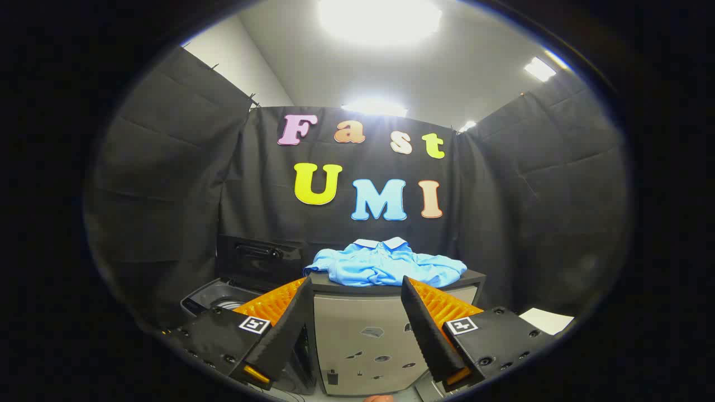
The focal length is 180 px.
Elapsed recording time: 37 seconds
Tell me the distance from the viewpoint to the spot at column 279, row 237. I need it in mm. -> about 1017 millimeters
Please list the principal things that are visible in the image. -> The image shows colourful letters on a black cloth backdrop, a folded garment on a cabinet, ceiling lights and two gripper fingers with printed markers.
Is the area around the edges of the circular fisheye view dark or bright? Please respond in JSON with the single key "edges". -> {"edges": "dark"}
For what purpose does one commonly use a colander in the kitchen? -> A colander is commonly used to drain water from foods such as pasta or washed vegetables.
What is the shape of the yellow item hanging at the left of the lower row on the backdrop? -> The letter U
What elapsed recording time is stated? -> The stated elapsed recording time is 37 seconds.
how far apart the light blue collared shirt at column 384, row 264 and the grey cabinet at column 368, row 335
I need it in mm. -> about 179 millimeters
